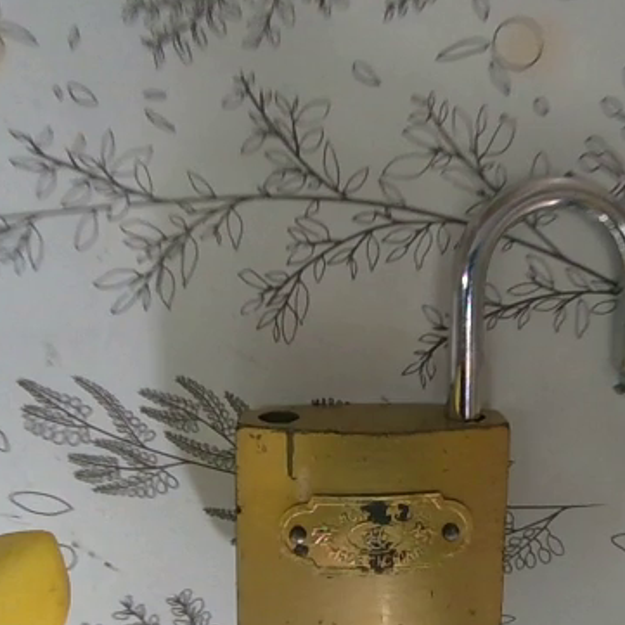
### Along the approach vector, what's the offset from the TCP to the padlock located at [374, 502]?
Approx. 1.8 centimetres.

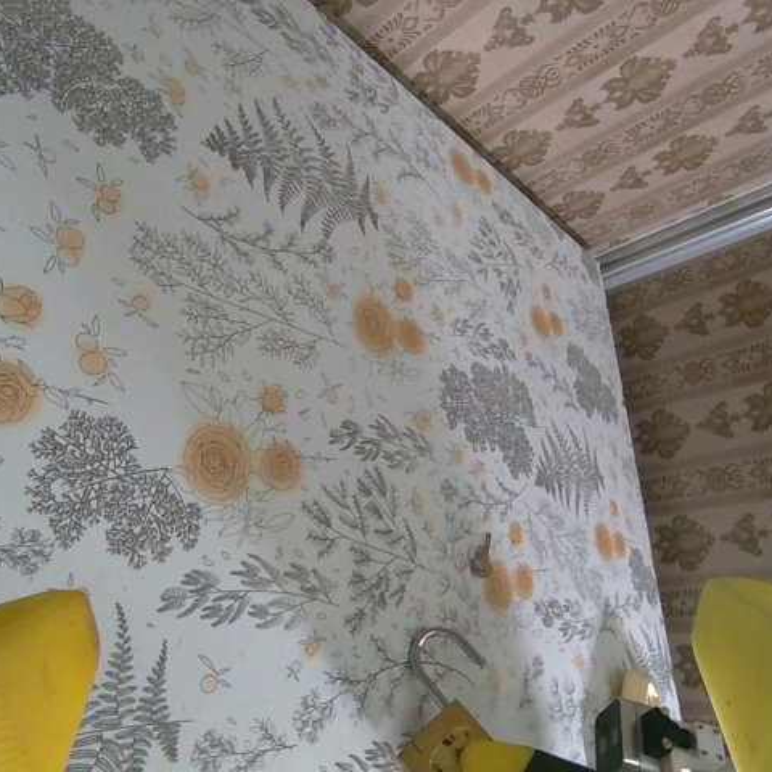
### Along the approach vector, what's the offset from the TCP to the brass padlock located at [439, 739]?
Approx. 16.5 centimetres.

